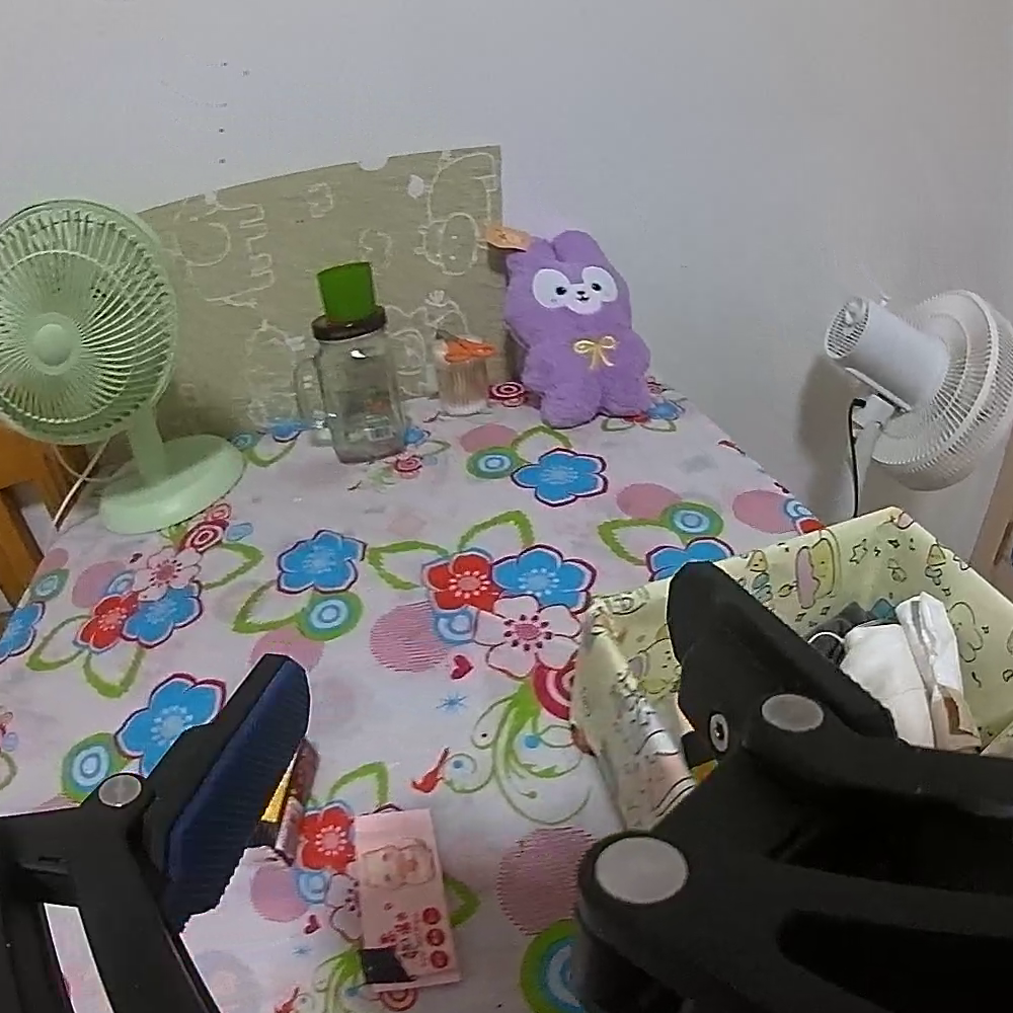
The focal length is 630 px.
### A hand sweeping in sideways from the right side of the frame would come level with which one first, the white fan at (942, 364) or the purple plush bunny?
The white fan

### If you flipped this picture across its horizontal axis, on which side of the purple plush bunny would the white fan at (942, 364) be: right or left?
Right

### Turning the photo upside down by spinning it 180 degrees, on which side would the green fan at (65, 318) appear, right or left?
Right

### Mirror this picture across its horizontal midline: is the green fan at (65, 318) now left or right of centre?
Left

